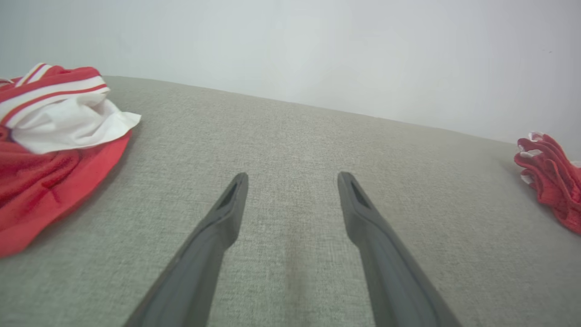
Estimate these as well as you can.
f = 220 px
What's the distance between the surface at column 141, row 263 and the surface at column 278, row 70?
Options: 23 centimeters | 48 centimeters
48 centimeters
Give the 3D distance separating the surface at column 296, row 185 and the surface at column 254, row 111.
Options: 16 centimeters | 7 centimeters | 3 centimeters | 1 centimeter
16 centimeters
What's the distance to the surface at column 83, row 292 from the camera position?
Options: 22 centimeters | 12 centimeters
12 centimeters
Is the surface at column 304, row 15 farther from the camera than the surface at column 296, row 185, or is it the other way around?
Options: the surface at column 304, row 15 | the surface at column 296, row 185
the surface at column 304, row 15
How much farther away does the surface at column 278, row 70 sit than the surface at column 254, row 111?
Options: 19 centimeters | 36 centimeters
19 centimeters
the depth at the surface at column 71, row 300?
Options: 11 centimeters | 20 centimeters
11 centimeters
